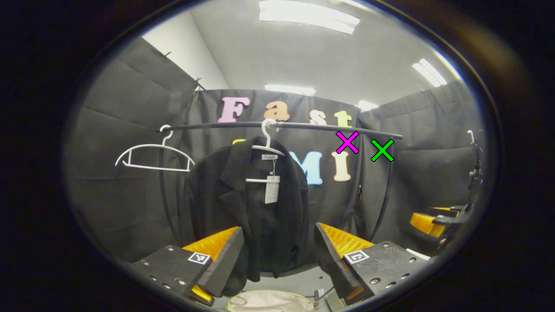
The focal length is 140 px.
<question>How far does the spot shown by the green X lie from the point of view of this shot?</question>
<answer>~0.928 meters</answer>
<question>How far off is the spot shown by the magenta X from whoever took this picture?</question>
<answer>~1.180 meters</answer>
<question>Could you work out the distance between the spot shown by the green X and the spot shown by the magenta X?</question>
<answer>~0.353 meters</answer>
